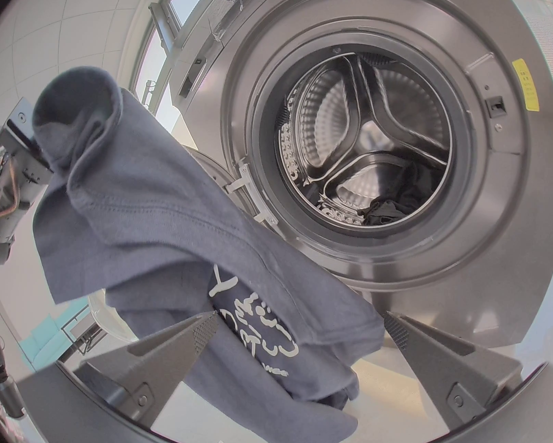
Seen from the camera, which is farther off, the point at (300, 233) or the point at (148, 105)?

the point at (148, 105)

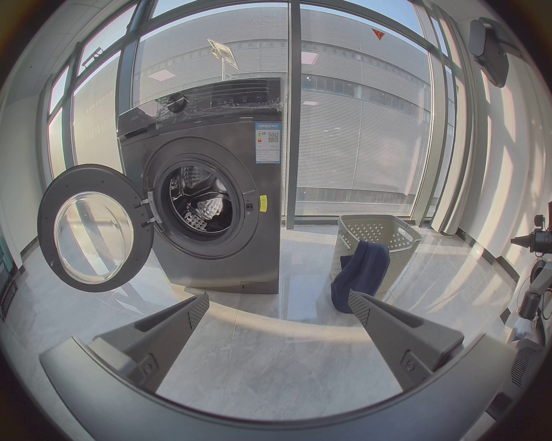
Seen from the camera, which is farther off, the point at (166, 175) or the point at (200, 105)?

the point at (166, 175)

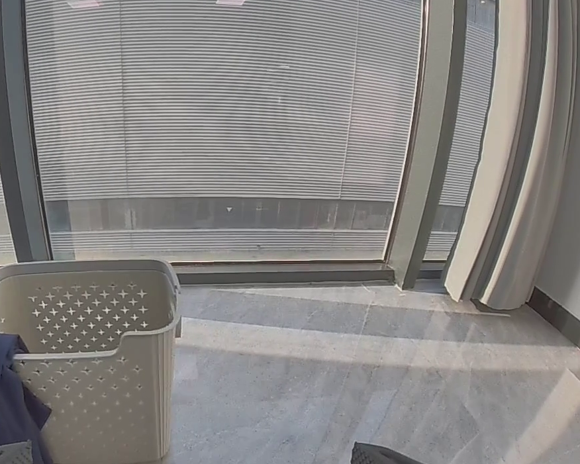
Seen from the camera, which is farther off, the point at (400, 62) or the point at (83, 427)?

the point at (400, 62)

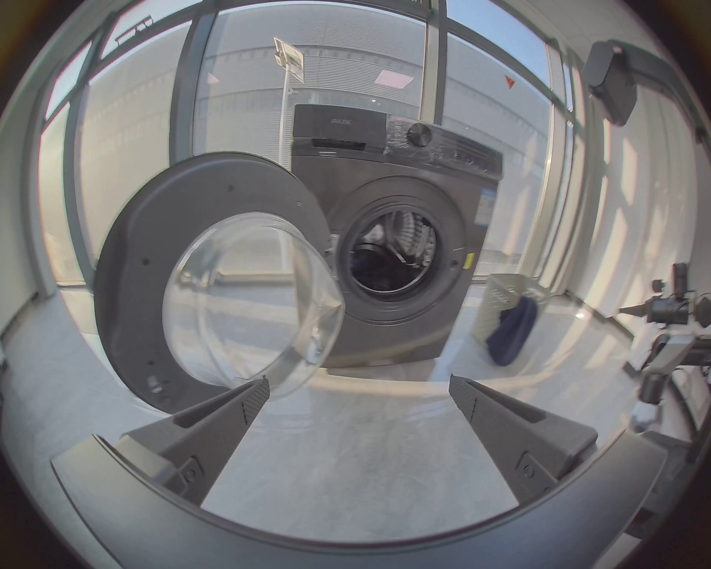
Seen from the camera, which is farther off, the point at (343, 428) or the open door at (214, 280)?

the point at (343, 428)

